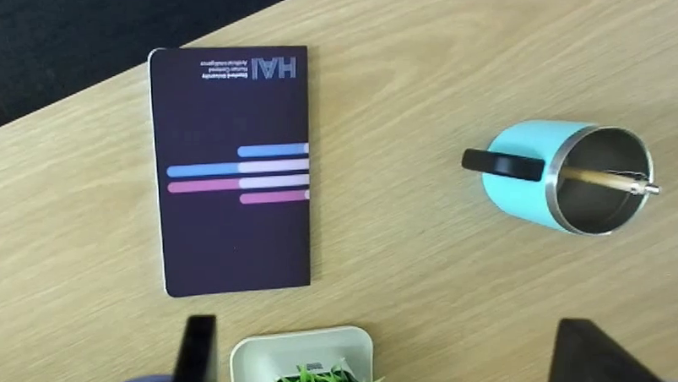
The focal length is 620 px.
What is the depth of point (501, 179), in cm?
54.9
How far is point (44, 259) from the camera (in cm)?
53.6
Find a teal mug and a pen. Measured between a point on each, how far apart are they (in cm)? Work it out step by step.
Teal mug: at (527, 198), depth ≈ 52.0 cm
Pen: at (608, 180), depth ≈ 50.5 cm
Difference across the image ≈ 6.1 cm
Depth difference = 52.0 - 50.5 = 1.5 cm
Distance = √(difference across the image² + depth difference²) = √(6.1² + 1.5²) = 6.3 cm
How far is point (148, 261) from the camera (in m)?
0.55
